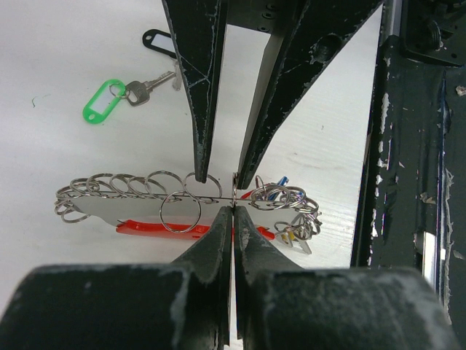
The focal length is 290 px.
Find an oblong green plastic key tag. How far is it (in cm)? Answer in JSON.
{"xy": [104, 101], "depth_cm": 25.7}
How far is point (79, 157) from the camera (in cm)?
24.2
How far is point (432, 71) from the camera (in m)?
0.297
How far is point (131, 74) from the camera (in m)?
0.269
